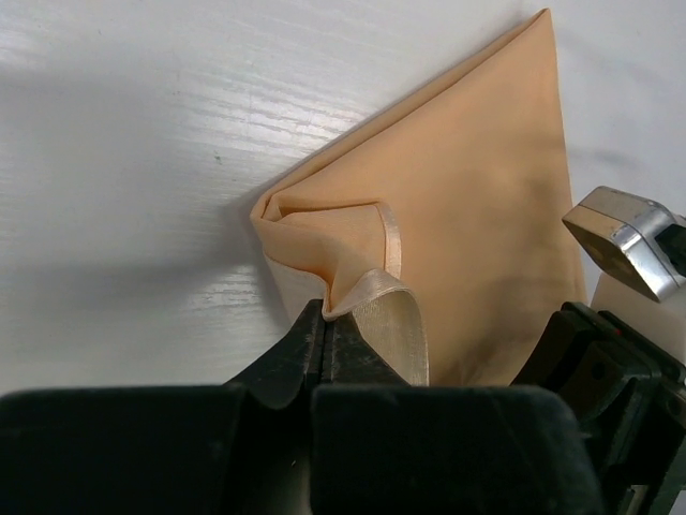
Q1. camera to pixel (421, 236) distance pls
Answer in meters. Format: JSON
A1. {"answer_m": 0.214}

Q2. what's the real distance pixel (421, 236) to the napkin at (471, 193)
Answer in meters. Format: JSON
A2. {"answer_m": 0.038}

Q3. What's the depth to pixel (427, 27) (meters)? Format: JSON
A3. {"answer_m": 0.180}

